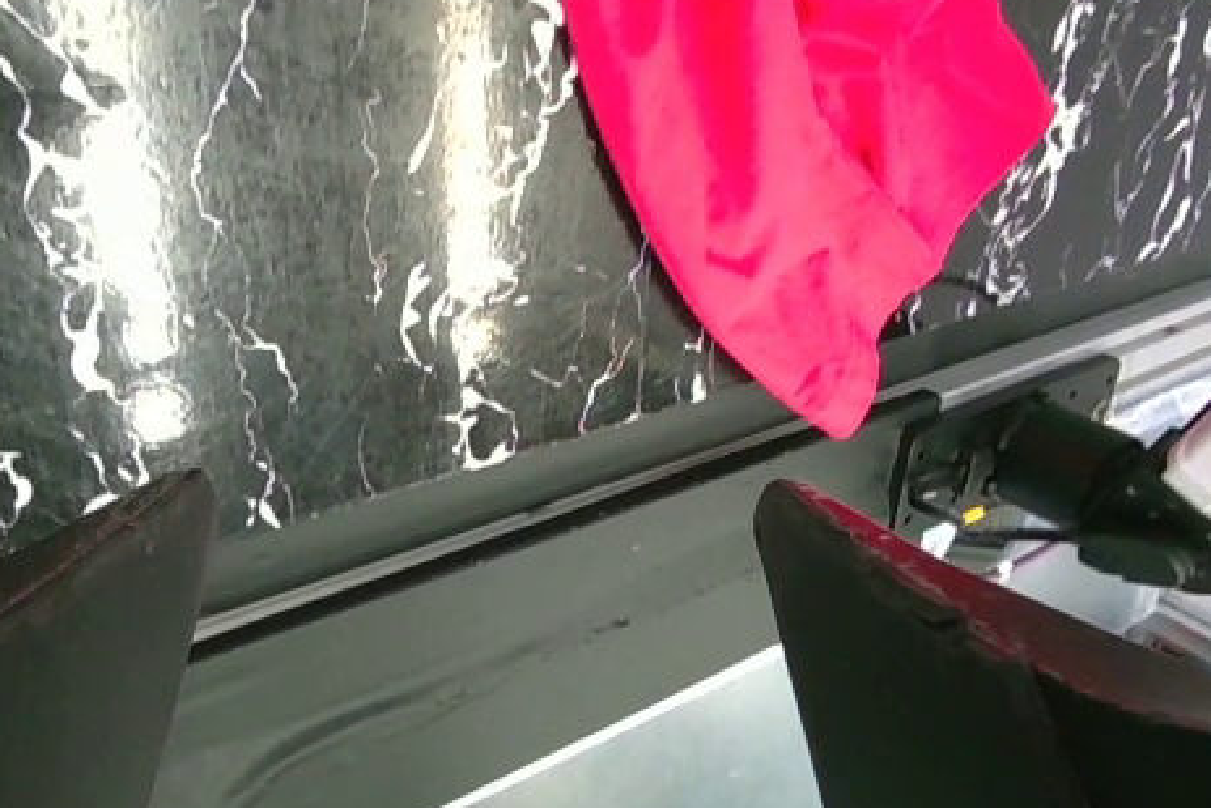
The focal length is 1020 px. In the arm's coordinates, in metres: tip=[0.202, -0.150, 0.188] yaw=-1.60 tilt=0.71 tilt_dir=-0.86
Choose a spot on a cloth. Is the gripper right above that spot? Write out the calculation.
Cloth: pixel (812, 82)
Spot straight below the gripper: (148, 218)
Offset right in the image ≈ 0.250 m
Offset up in the image ≈ 0.023 m
Image right, in the arm's axes = (cos(yaw), sin(yaw)) = (cos(-1.60), sin(-1.60)) = (-0.029, -1.000)
Image up, in the arm's axes = (-sin(yaw), cos(yaw)) = (1.000, -0.029)
Move = offset right * image right + offset up * image up = 0.250 * (-0.029, -1.000) + 0.023 * (1.000, -0.029) = (0.016, -0.251) m
New position = tip + move = (0.202, -0.150) + (0.016, -0.251) = (0.218, -0.401) m
Length of the move = sqrt(0.016^2 + (-0.251)^2) = 0.252 m
Lined up (within 0.02 m)? 0.252 >= 0.02, so no
